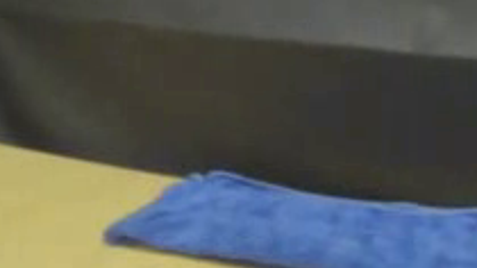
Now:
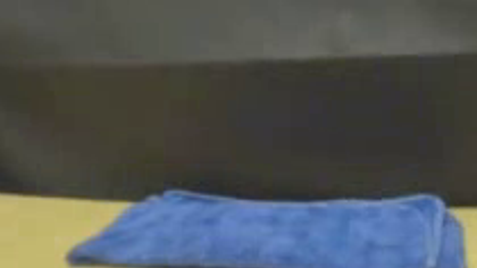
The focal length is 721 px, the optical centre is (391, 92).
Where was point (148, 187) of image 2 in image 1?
[192, 164]
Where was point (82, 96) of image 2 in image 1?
[132, 60]
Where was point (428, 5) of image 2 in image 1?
out of view
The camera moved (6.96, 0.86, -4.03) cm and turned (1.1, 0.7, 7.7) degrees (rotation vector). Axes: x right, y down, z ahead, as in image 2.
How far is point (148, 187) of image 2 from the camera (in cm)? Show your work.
Match in image 1: (192, 164)
Lens distortion: too large to triangulate
Depth by eye ≈ 83.4 cm
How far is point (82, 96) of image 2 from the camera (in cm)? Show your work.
Match in image 1: (132, 60)
Lens distortion: too large to triangulate
Depth by eye ≈ 84.3 cm
